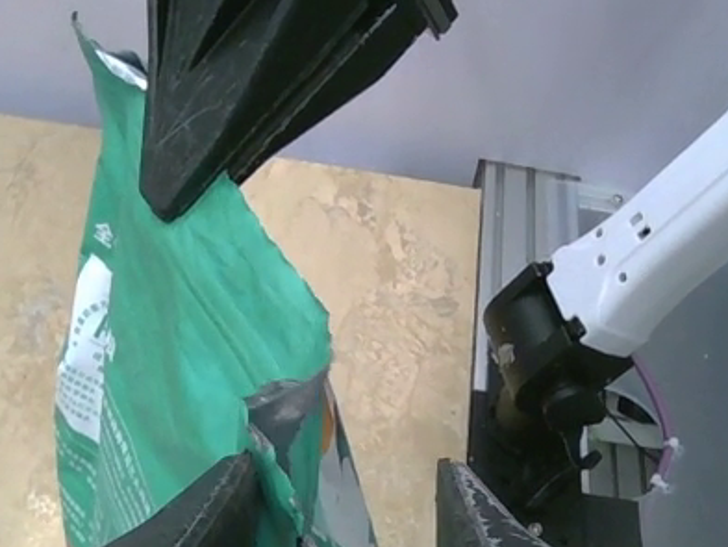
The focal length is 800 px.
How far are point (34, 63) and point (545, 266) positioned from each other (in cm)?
53.8

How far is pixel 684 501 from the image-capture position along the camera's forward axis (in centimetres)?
55.6

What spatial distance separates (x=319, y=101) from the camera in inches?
8.51

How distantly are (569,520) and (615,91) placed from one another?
0.382 metres

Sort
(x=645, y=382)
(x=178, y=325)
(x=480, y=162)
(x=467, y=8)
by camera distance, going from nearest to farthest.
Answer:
(x=178, y=325)
(x=645, y=382)
(x=467, y=8)
(x=480, y=162)

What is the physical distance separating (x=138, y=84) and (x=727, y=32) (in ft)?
1.904

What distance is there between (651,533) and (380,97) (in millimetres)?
441

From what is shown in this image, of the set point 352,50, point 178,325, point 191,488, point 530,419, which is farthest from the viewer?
point 530,419

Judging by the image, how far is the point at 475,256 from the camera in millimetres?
713

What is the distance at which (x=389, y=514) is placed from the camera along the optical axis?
1.770 feet

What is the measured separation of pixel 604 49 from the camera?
68.2 cm

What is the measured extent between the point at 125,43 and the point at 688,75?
0.495 m

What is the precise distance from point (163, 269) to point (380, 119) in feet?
1.923

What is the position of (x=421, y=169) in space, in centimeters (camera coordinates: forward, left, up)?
(80.1, -5.7, 10.1)

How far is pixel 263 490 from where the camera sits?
14.2 centimetres

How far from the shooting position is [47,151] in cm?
75.2

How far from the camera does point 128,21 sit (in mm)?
723

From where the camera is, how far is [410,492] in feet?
1.813

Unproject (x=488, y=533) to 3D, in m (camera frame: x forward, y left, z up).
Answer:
(0.104, -0.017, -0.035)

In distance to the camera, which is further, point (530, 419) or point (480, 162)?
point (480, 162)

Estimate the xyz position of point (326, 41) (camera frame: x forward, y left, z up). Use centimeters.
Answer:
(20.2, 0.9, 5.6)

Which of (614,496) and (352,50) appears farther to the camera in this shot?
(614,496)
